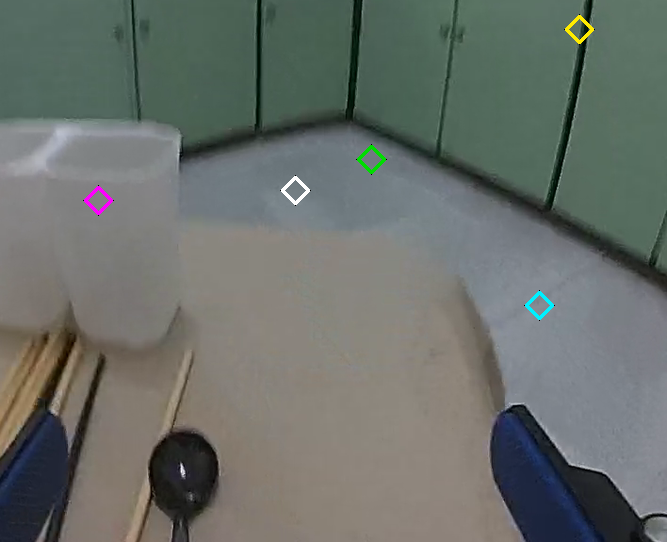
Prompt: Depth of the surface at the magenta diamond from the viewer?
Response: About 0.29 m.

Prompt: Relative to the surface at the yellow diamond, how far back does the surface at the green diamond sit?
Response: Around 0.64 m, I think.

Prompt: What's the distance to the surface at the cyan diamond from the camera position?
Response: The surface at the cyan diamond sits about 1.32 m away.

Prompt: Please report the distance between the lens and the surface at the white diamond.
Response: Somewhere near 1.75 m.

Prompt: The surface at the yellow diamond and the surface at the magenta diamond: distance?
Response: About 1.48 m apart.

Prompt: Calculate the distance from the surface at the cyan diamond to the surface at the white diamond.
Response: I get 0.81 m.

